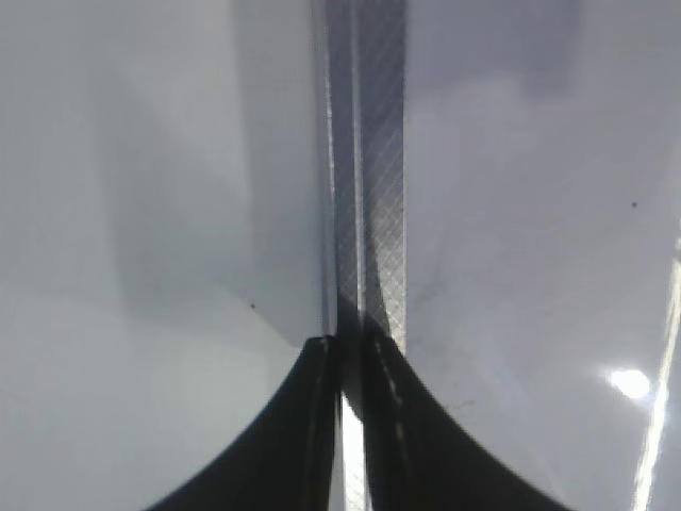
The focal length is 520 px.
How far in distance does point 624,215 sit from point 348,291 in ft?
0.24

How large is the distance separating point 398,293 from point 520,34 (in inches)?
2.60

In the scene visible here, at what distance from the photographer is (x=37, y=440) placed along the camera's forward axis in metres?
0.13

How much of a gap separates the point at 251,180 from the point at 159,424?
2.72 inches

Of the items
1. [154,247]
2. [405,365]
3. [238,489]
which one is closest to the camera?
[238,489]

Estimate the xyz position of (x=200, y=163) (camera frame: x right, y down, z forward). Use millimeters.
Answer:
(-32, -17, 119)

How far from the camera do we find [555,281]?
0.452 ft

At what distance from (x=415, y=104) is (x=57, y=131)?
78mm

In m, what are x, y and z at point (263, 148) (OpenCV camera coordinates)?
(-0.018, -0.021, 0.121)

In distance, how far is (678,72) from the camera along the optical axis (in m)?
0.12

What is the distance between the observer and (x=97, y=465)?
13.8cm

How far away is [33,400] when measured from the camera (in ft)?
0.43

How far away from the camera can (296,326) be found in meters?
0.14

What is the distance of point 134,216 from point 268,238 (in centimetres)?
3.1

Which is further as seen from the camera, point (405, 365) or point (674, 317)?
point (674, 317)

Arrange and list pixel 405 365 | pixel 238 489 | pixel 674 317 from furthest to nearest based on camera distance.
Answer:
pixel 674 317, pixel 405 365, pixel 238 489

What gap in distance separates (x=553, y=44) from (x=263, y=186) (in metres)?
0.07

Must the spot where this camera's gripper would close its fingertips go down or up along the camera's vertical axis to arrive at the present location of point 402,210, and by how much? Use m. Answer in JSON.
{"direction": "up", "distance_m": 0.042}

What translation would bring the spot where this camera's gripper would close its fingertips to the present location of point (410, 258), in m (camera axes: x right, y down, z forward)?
(0.015, -0.030, 0.010)

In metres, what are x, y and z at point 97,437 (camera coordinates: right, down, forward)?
(-0.063, 0.051, 0.136)

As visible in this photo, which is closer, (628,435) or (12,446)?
(12,446)

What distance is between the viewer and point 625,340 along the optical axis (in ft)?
0.48

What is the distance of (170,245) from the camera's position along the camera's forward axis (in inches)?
4.88

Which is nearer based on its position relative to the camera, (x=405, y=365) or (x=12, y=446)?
(x=405, y=365)

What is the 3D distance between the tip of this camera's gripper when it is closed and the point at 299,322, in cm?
2.4

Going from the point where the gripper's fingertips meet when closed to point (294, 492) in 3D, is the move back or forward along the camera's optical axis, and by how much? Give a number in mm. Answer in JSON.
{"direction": "back", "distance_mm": 56}

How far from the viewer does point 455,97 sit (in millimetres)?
120
